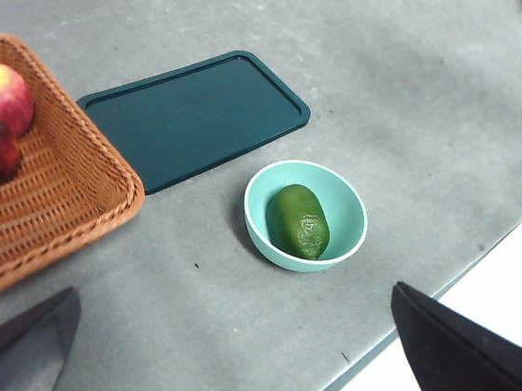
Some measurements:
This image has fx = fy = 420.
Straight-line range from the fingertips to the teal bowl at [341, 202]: 338 millimeters.
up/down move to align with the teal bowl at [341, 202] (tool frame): 93 millimeters down.
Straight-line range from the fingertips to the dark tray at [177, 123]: 422 millimeters.
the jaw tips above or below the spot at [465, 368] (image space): Above.
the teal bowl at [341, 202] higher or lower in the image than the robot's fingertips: Higher.
